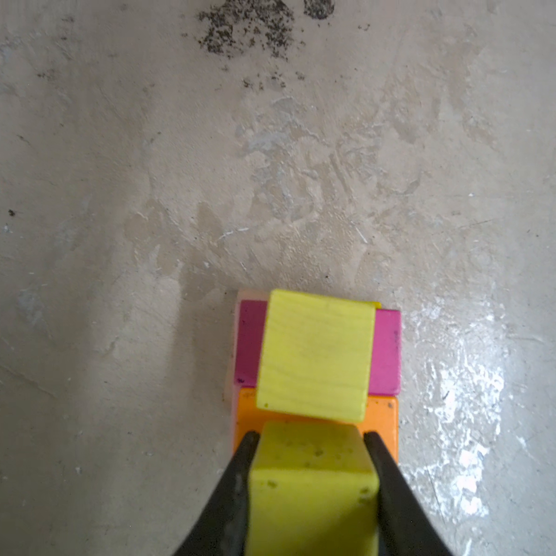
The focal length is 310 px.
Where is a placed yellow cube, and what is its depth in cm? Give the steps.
Location: (313, 483)
Opposite edges: (249, 488), (378, 490)
Apparent size = sqrt((378 - 249)^2 + (490 - 488)^2) = 129 px
True size ≈ 2.9 cm
Distance from the camera = focal length * true size / apparent size = 310 * 2.9 / 129 = 7.0 cm
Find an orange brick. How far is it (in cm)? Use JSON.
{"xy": [382, 412], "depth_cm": 11.1}
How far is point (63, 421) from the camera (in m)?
0.150
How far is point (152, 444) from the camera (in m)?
0.149
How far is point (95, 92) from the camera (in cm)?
17.7
